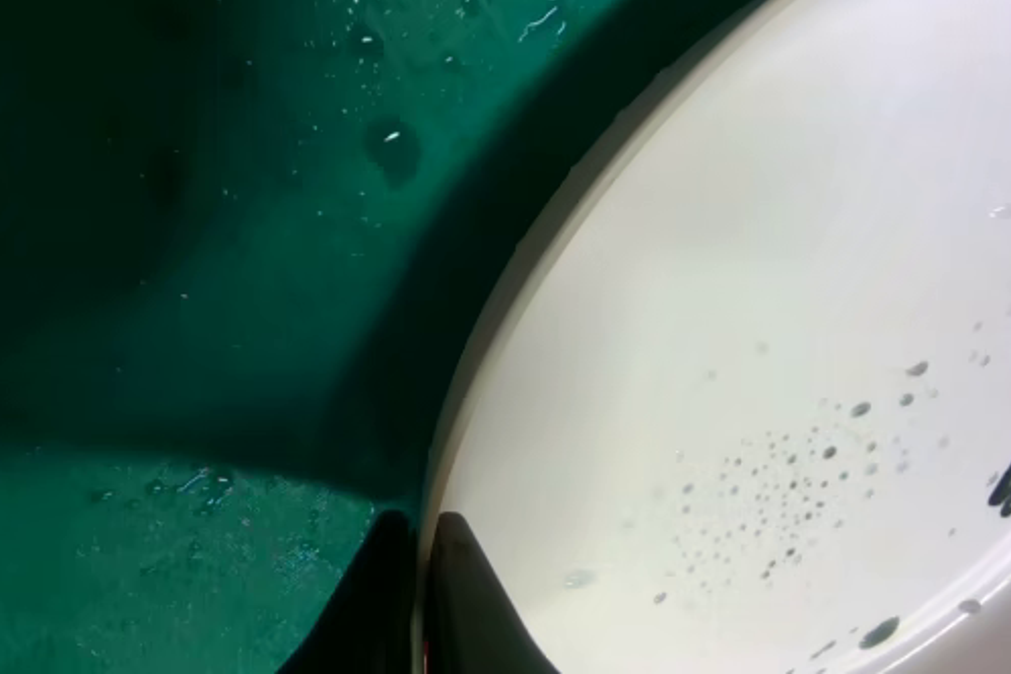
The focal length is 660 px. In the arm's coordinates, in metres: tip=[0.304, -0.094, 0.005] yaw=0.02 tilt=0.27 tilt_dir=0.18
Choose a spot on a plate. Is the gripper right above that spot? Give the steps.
Plate: pixel (782, 352)
Where the gripper would land: (393, 486)
Gap right in the image ≈ 0.075 m
Gap up in the image ≈ 0.013 m
Image right, in the arm's axes = (cos(yaw), sin(yaw)) = (cos(0.02), sin(0.02)) = (1.000, 0.020)
Image up, in the arm's axes = (-sin(yaw), cos(yaw)) = (-0.020, 1.000)
Move = gap right × image right + gap up × image up = 0.075 × (1.000, 0.020) + 0.013 × (-0.020, 1.000) = (0.075, 0.014) m
Target = tip + move = (0.304, -0.094) + (0.075, 0.014) = (0.379, -0.080) m
Length of the move = √(0.075² + 0.014²) = 0.076 m
Lined up (within 0.02 m)? 0.076 ≥ 0.02, so no
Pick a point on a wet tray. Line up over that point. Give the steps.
Wet tray: pixel (74, 248)
Where the gripper would land: (393, 486)
Gap right in the image ≈ -0.039 m
Gap up in the image ≈ 0.045 m
Image right, in the arm's axes = (cos(yaw), sin(yaw)) = (cos(0.02), sin(0.02)) = (1.000, 0.020)
Image up, in the arm's axes = (-sin(yaw), cos(yaw)) = (-0.020, 1.000)
Move = gap right × image right + gap up × image up = -0.039 × (1.000, 0.020) + 0.045 × (-0.020, 1.000) = (-0.040, 0.044) m
Target = tip + move = (0.304, -0.094) + (-0.040, 0.044) = (0.264, -0.050) m
Length of the move = √((-0.040)² + 0.044²) = 0.059 m
Lined up before moving (within 0.02 m)? 0.059 ≥ 0.02, so no
